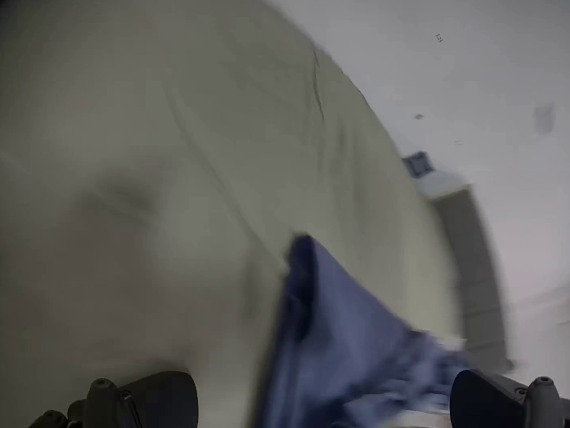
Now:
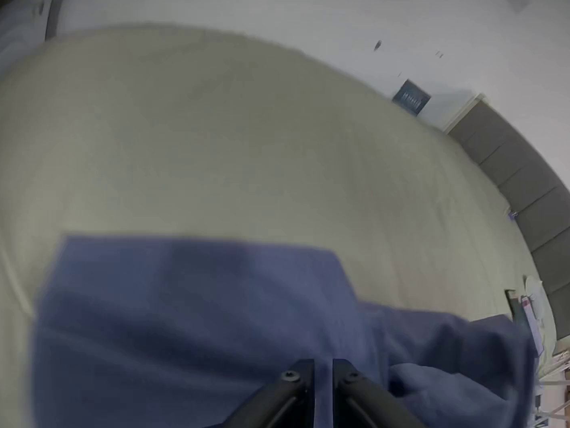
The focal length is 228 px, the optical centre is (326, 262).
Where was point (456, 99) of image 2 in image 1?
[449, 179]
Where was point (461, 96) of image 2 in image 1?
[453, 178]
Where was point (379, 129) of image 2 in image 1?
[409, 210]
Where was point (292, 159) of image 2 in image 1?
[393, 243]
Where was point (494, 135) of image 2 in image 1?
[468, 221]
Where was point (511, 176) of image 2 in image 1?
[469, 258]
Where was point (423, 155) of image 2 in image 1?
[424, 233]
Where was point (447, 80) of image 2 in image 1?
[452, 163]
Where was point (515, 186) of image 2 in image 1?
[469, 266]
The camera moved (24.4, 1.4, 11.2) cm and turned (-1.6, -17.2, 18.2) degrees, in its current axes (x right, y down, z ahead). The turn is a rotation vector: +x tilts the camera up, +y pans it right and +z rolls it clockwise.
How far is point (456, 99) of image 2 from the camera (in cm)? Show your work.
Match in image 1: (449, 179)
Lens distortion: too large to triangulate
Estimated depth ≈ 89.7 cm
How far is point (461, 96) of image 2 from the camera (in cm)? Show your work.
Match in image 1: (453, 178)
Lens distortion: too large to triangulate
Estimated depth ≈ 87.5 cm
